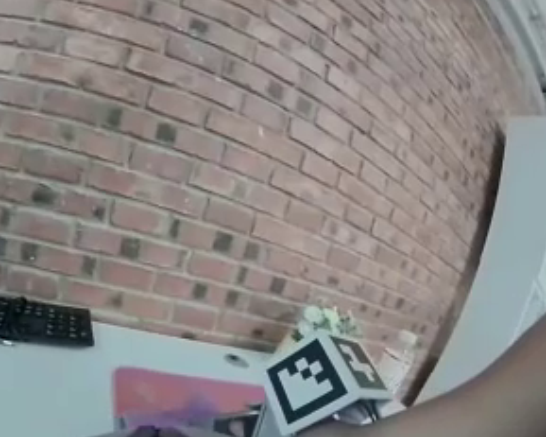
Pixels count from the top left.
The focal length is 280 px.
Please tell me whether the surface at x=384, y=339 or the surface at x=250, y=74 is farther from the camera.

surface at x=384, y=339

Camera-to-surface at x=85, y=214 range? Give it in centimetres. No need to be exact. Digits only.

46

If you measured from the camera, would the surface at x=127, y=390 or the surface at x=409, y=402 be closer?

surface at x=127, y=390

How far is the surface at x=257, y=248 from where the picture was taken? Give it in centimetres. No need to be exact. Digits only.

67

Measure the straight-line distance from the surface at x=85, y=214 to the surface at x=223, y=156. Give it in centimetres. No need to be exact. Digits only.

30

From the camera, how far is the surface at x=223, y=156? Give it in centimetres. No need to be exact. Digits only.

61

